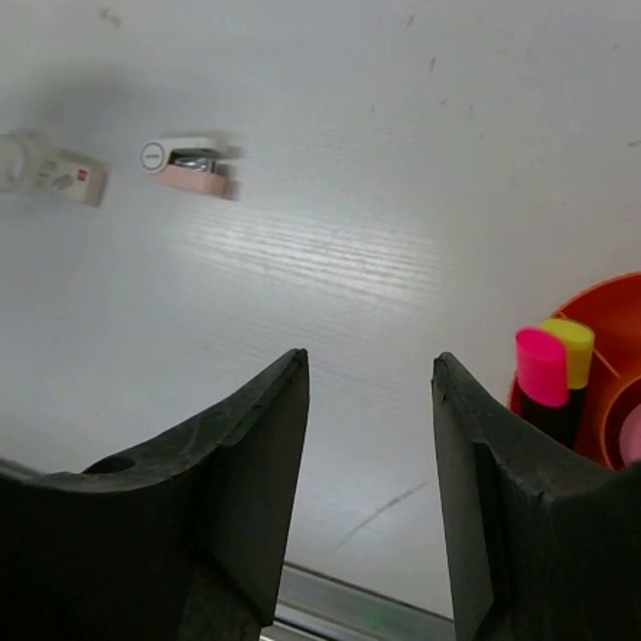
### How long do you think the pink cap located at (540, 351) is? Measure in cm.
3.6

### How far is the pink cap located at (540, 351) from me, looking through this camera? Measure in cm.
25.4

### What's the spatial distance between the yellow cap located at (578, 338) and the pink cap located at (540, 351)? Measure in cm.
2.0

